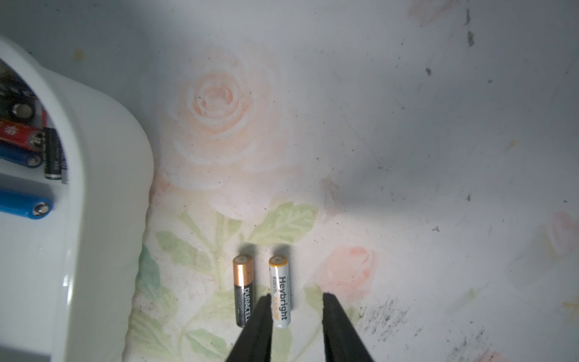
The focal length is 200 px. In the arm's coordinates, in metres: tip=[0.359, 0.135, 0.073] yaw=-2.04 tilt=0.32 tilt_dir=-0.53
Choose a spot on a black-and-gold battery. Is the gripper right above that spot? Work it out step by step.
Black-and-gold battery: at (242, 260)
Where the gripper would land: (290, 245)
Gap right in the picture ≈ -0.034 m
Gap up in the picture ≈ -0.007 m
Picture right, in the arm's axes = (cos(yaw), sin(yaw)) = (cos(-2.04), sin(-2.04)) = (-0.452, -0.892)
Picture up, in the arm's axes = (-sin(yaw), cos(yaw)) = (0.892, -0.452)
Move = gap right × picture right + gap up × picture up = -0.034 × (-0.452, -0.892) + (-0.007) × (0.892, -0.452) = (0.009, 0.033) m
New position = tip + move = (0.359, 0.135) + (0.009, 0.033) = (0.368, 0.168) m
Distance to move = √(0.009² + 0.033²) = 0.034 m
Lined up (within 0.02 m)? 0.034 ≥ 0.02, so no
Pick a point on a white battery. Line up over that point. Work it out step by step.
White battery: at (278, 261)
Where the gripper would land: (290, 245)
Gap right in the picture ≈ -0.008 m
Gap up in the picture ≈ -0.008 m
Picture right, in the arm's axes = (cos(yaw), sin(yaw)) = (cos(-2.04), sin(-2.04)) = (-0.452, -0.892)
Picture up, in the arm's axes = (-sin(yaw), cos(yaw)) = (0.892, -0.452)
Move = gap right × picture right + gap up × picture up = -0.008 × (-0.452, -0.892) + (-0.008) × (0.892, -0.452) = (-0.004, 0.011) m
New position = tip + move = (0.359, 0.135) + (-0.004, 0.011) = (0.355, 0.146) m
Distance to move = √((-0.004)² + 0.011²) = 0.012 m
Lined up before moving (within 0.02 m)? 0.012 < 0.02, so yes
